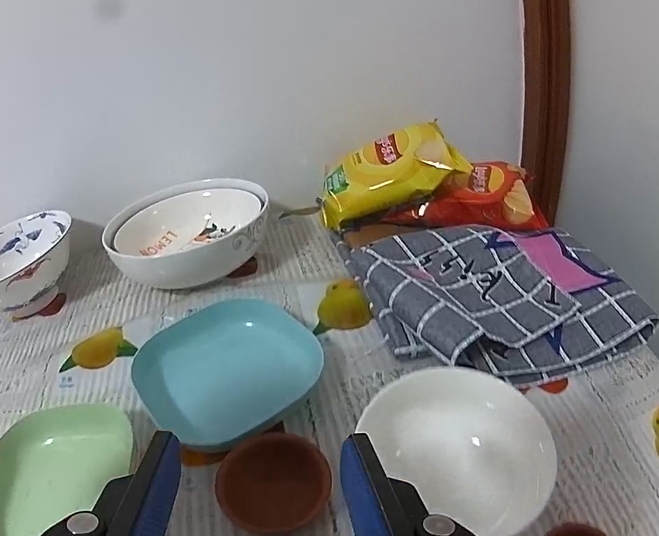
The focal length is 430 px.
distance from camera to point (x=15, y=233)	48.3 cm
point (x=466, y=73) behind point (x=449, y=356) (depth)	28.4 cm
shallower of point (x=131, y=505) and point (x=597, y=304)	Point (x=131, y=505)
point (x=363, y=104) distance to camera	56.0 cm
